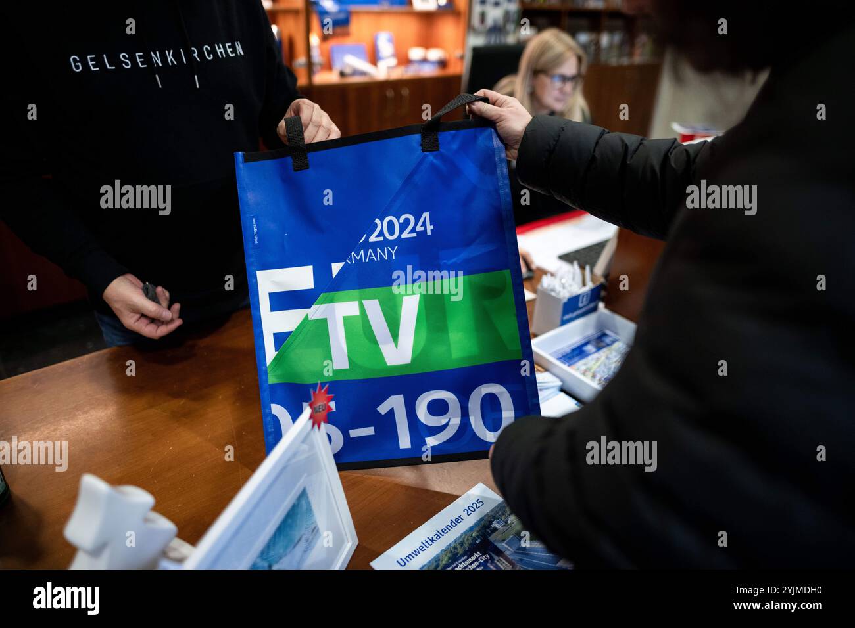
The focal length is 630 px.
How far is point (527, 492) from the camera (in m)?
0.538
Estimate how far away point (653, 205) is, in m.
0.786
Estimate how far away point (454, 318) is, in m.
0.814
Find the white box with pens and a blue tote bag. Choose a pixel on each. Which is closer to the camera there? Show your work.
White box with pens: pixel (586, 351), depth ≈ 107.8 cm
Blue tote bag: pixel (389, 290), depth ≈ 80.2 cm
Compare the depths: 80.2 < 107.8
Answer: blue tote bag
